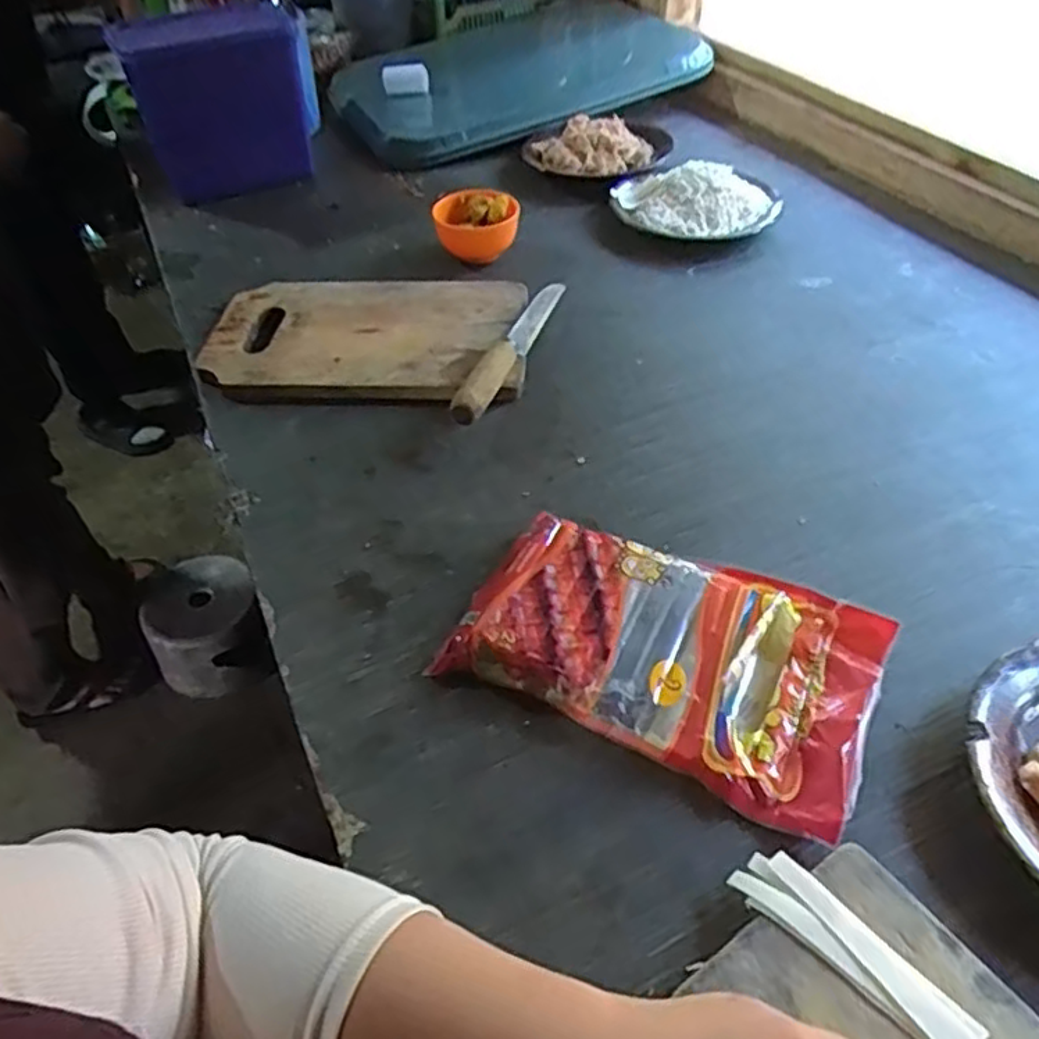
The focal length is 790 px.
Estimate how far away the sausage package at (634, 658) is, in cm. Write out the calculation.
Opposite edges: (450, 631), (863, 773)
Real size ≈ 26.0 cm
Size in pixels = sqrt((863 - 450)^2 + (773 - 631)^2) = 437 px
Depth = focal length * real size / size in pixels = 790 * 26.0 / 437 = 47.0 cm
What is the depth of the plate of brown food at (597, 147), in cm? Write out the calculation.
Opposite edges: (521, 148), (672, 148)
Real size ≈ 18.8 cm
Size in pixels = 672 - 521 = 151 px
Depth = focal length * real size / size in pixels = 790 * 18.8 / 151 = 98.4 cm
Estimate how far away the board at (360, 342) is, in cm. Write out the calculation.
Opposite edges: (206, 338), (503, 336)
Real size ≈ 27.4 cm
Size in pixels = sqrt((503 - 206)^2 + (338 - 336)^2) = 297 px
Depth = focal length * real size / size in pixels = 790 * 27.4 / 297 = 72.9 cm
